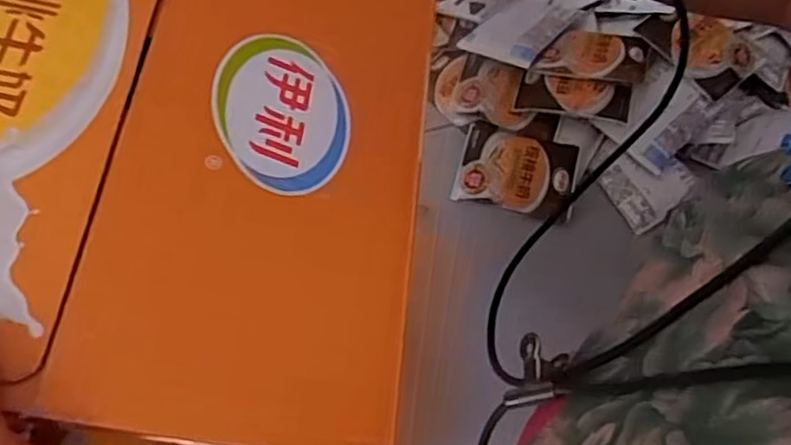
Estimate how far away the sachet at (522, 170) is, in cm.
79.4
